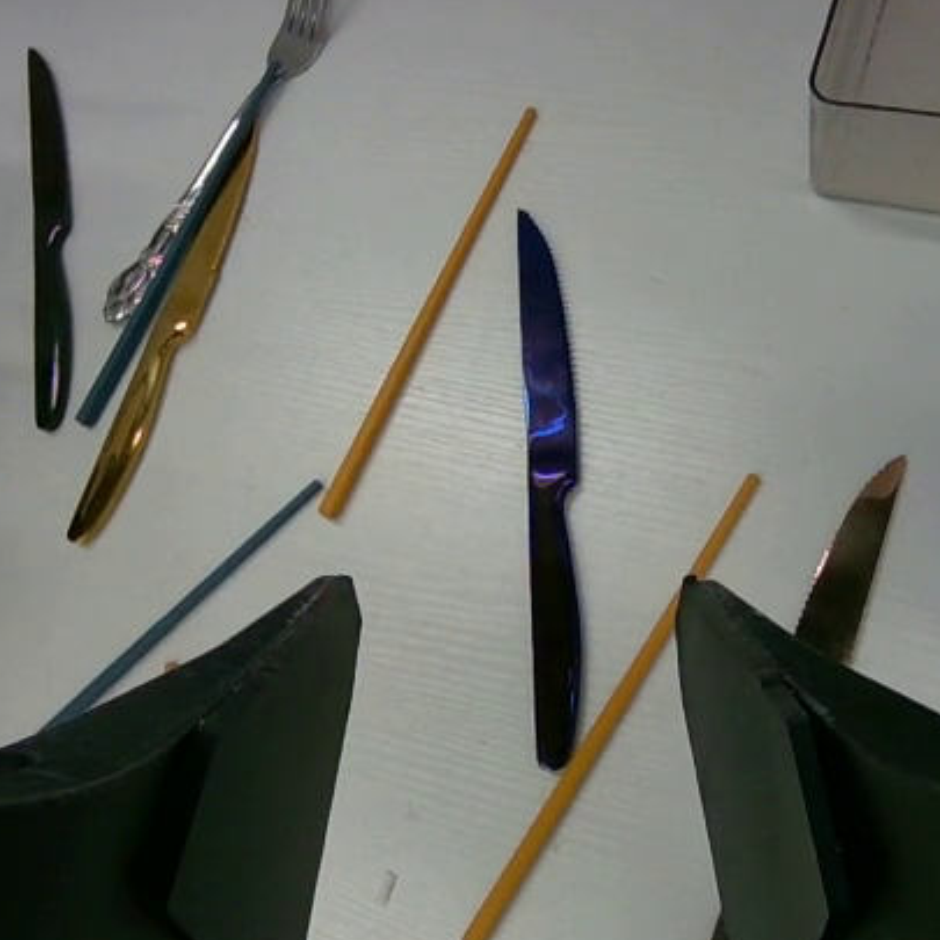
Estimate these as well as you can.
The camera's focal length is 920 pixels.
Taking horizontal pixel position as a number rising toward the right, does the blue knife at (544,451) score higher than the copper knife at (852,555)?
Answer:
No.
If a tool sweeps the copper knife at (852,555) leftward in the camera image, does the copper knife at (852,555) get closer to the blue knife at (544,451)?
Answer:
Yes.
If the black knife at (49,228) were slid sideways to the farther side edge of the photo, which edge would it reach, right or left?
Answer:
Right.
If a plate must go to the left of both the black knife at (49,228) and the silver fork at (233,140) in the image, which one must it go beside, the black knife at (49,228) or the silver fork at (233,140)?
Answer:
The black knife.
